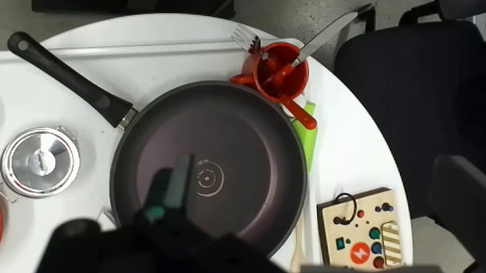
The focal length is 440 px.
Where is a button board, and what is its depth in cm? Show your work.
Position in the image: (361, 232)
Opposite edges: (319, 236), (399, 226)
Span in pixels = √((399 − 319)² + (236 − 226)²) = 81 px
True span ≈ 15.0 cm
Distance = focal length × true span / span in pixels = 440 × 15.0 / 81 = 81.5 cm
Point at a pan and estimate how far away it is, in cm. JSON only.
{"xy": [230, 143], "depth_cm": 71.4}
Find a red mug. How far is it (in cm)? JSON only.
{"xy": [283, 72], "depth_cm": 68.3}
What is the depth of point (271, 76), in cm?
69.1
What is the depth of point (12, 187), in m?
0.631
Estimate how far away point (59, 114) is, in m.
0.661
